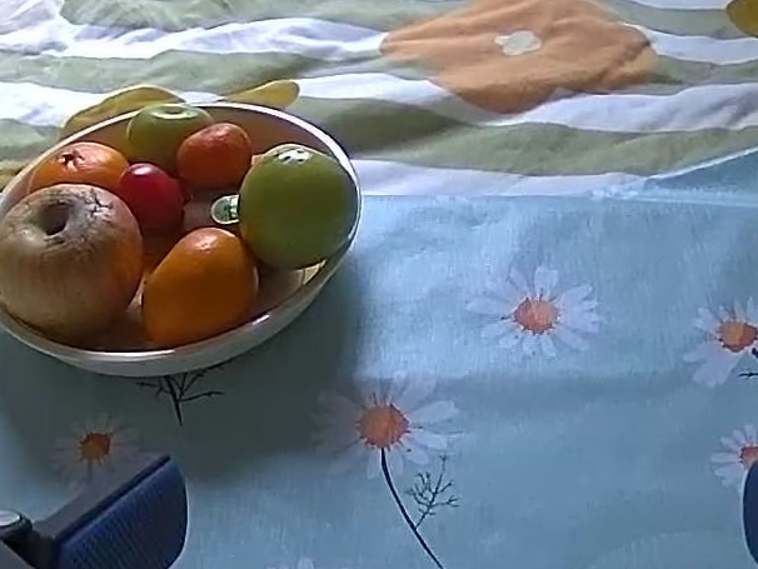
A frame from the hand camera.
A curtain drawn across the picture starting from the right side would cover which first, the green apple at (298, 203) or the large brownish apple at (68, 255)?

the green apple

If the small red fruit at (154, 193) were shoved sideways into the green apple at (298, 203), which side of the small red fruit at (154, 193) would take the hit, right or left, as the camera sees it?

right

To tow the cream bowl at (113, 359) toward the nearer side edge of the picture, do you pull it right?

no

